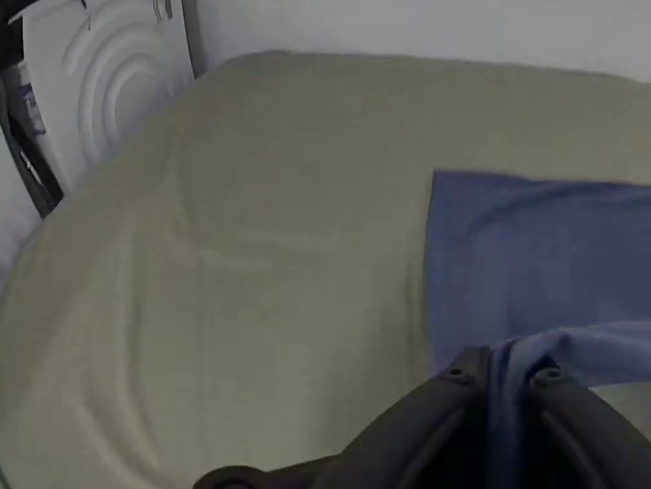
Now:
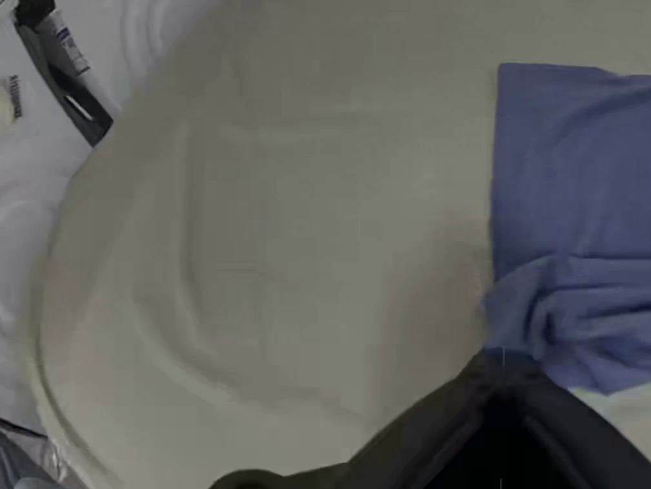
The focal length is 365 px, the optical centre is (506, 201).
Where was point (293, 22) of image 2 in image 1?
[239, 133]
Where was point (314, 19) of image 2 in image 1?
[259, 132]
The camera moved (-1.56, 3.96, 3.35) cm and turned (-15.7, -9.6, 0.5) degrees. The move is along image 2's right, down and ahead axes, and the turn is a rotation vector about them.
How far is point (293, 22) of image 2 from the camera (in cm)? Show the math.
Match in image 1: (239, 133)
Lens distortion: too large to triangulate
Depth by eye ≈ 48.3 cm
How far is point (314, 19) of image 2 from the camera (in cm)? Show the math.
Match in image 1: (259, 132)
Lens distortion: too large to triangulate
Depth by eye ≈ 48.4 cm
